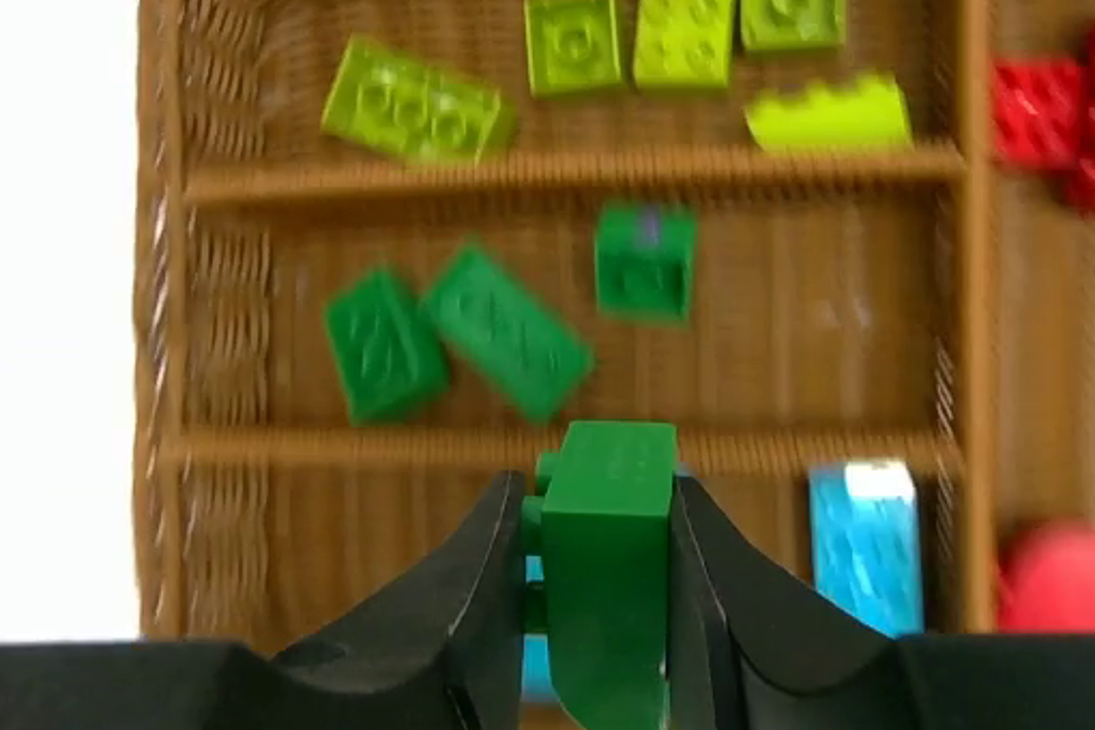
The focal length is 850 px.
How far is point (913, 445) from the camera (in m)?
0.239
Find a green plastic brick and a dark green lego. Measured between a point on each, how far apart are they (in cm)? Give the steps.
Green plastic brick: at (477, 305), depth ≈ 30.7 cm
Dark green lego: at (645, 245), depth ≈ 27.3 cm
Difference in the image plane ≈ 6.2 cm
Depth difference = 30.7 − 27.3 = 3.4 cm
Total distance = √(difference in the image plane² + depth difference²) = √(6.2² + 3.4²) = 7.1 cm
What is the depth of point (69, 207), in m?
0.364
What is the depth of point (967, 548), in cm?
23.4
